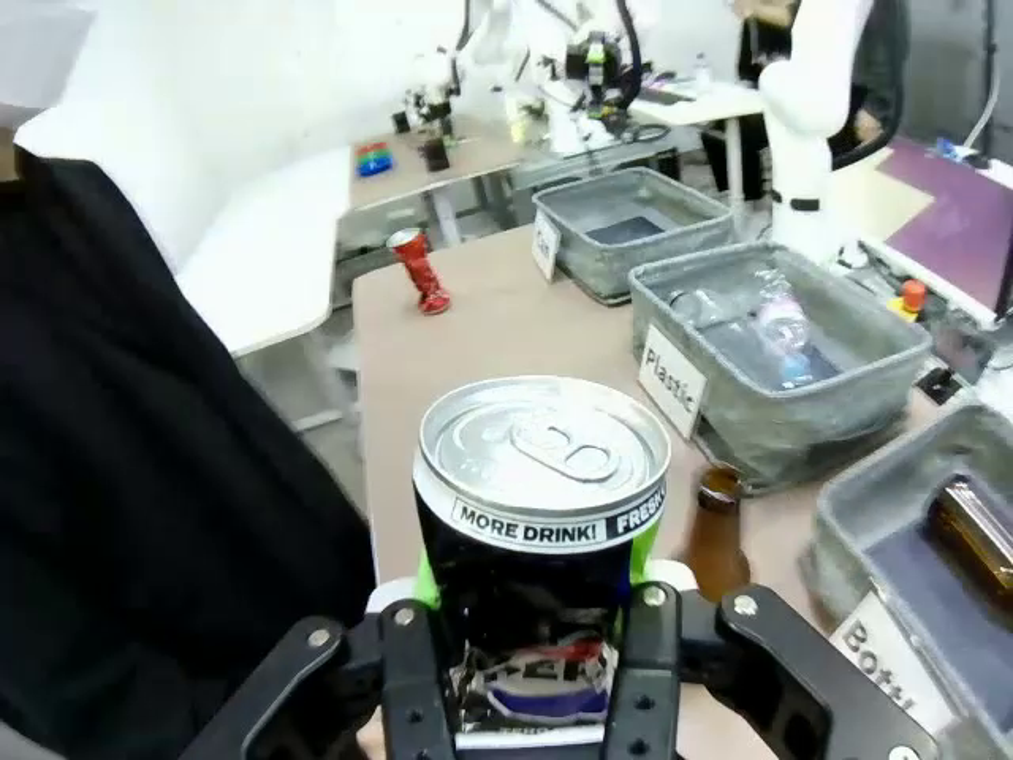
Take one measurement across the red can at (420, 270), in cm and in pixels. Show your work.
Actual span ~ 13.8 cm
Endpoints: (400, 229), (442, 313)
Span in the image = sqrt((442 - 400)**2 + (313 - 229)**2) = 94 px
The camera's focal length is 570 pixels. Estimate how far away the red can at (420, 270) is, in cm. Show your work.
Depth = focal length * actual span / span in the image = 570 * 13.8 / 94 = 83.7 cm
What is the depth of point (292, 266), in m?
1.175
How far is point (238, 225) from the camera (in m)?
1.927
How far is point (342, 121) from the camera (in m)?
3.060
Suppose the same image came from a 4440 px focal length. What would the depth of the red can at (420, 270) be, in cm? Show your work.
Depth = focal length * actual span / span in the image = 4440 * 13.8 / 94 = 651.8 cm
